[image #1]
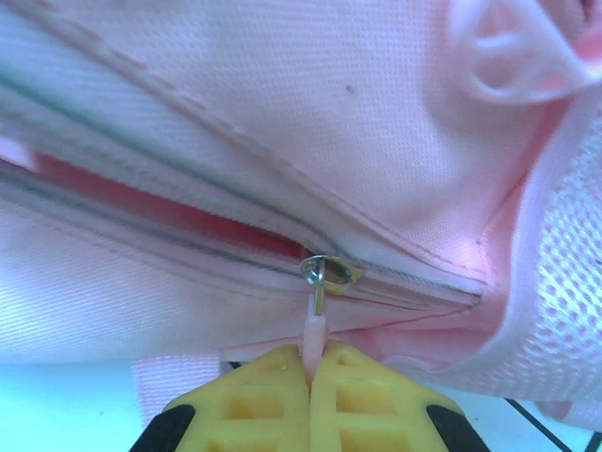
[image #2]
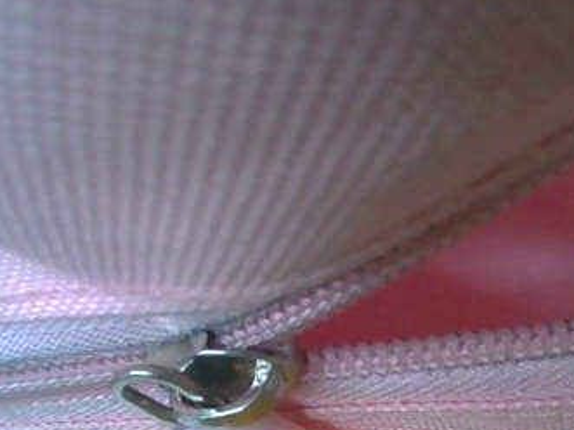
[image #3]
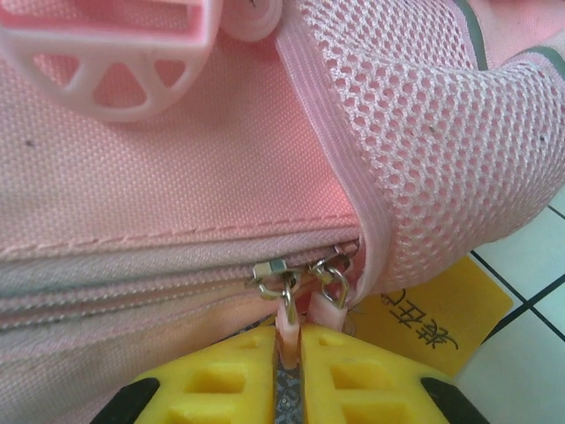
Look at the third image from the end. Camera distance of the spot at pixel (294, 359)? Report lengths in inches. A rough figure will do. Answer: 3 inches
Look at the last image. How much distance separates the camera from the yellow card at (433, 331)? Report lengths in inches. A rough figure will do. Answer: 7 inches
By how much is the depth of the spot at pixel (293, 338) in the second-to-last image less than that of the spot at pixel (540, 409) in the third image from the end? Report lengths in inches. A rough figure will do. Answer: 4 inches
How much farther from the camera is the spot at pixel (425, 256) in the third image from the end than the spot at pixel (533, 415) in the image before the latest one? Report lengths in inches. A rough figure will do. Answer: 1 inch
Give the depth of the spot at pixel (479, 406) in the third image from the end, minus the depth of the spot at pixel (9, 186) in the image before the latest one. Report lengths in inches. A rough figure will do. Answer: 4 inches
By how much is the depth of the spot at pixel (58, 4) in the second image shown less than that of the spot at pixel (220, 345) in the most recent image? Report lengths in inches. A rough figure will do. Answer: 1 inch
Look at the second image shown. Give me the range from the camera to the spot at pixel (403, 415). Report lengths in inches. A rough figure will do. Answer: 3 inches
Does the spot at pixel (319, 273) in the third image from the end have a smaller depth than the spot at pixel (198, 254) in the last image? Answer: no
